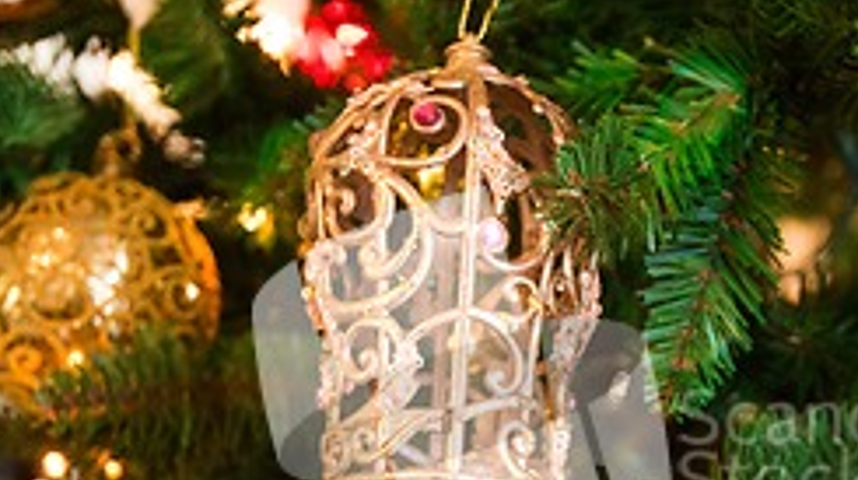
**Question:** From the camera, how far is the white filigree bell ornament? Use a full sentence.
**Answer:** The white filigree bell ornament lies at roughly 64.3 cm from the camera.

**Question:** Given the gold glitter ornament ball at (75, 282) and the pine branch at (716, 282), return the one farther from the camera. Use a full sentence.
**Answer:** Depth comparison of the gold glitter ornament ball at (75, 282) and the pine branch at (716, 282): the farther is the gold glitter ornament ball.

